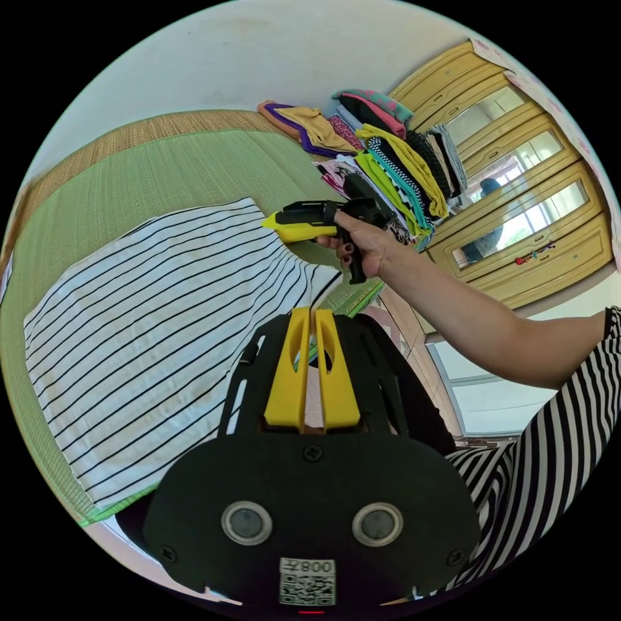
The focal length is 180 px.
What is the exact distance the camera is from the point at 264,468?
4.3 centimetres

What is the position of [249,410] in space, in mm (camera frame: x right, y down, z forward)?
(-25, 37, 64)

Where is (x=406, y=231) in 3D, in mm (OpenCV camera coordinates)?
(339, -312, 574)

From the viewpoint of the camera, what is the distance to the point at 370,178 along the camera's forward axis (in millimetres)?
528

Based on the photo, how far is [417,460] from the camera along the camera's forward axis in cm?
4.2

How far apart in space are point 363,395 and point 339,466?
3.2 cm

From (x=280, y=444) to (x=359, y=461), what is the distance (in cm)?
2.5

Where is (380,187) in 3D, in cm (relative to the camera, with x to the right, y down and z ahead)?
(23.7, -46.0, 53.2)

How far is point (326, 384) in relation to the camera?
0.07 metres

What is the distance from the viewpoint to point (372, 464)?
0.04m

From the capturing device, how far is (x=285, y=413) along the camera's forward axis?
64 mm

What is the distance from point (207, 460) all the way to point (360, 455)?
49 millimetres

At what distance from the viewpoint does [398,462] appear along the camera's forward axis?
0.04 m

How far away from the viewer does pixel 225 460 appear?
43 mm

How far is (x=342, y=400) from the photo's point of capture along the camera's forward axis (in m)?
0.07

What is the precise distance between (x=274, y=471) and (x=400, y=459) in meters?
0.04

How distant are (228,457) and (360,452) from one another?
0.139 feet

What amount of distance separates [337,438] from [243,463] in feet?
0.10
